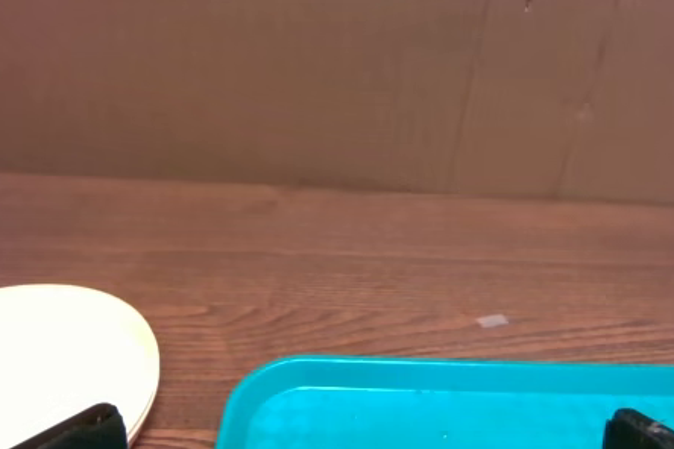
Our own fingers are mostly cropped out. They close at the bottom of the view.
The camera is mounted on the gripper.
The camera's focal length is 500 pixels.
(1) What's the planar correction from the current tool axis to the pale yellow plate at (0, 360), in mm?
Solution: 241 mm to the left, 132 mm down
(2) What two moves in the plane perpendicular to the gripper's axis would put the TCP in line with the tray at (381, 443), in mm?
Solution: 10 mm to the right, 155 mm down
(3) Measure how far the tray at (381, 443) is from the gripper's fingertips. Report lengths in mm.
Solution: ~210 mm
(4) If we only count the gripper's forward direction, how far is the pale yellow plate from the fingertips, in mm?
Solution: ~189 mm
